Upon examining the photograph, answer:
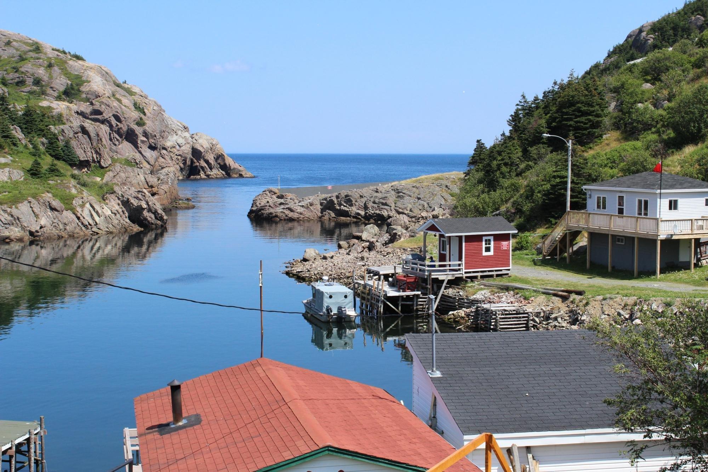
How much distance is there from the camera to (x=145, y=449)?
16234 mm

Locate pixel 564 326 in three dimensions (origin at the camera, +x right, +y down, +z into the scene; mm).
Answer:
(11642, 5002, 38969)

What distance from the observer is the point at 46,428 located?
2936cm

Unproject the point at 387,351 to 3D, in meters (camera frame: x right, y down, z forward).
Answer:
(2.03, 7.04, 43.06)

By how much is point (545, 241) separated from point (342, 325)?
1623cm

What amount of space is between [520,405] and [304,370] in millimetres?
6635

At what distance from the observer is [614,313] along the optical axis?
37.2 m

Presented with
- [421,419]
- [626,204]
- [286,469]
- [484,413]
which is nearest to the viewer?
[286,469]

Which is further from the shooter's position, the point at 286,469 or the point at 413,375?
the point at 413,375

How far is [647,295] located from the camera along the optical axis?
3766 cm

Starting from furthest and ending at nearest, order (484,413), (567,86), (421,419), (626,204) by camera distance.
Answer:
1. (567,86)
2. (626,204)
3. (421,419)
4. (484,413)

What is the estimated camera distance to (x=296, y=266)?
6988cm

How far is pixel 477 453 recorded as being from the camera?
17453 millimetres

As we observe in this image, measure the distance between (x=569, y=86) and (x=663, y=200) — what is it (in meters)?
39.2

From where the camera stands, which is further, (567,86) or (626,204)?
(567,86)

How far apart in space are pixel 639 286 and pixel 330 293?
20.1 metres

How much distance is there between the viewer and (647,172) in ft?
161

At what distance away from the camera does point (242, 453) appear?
48.0 ft

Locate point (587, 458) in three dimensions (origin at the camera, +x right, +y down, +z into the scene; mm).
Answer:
(5829, 5551, 17531)

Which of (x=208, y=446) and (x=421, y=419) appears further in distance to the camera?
(x=421, y=419)

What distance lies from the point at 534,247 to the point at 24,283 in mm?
44390

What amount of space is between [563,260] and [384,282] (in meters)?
13.5

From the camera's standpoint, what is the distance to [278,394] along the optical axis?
1738 centimetres
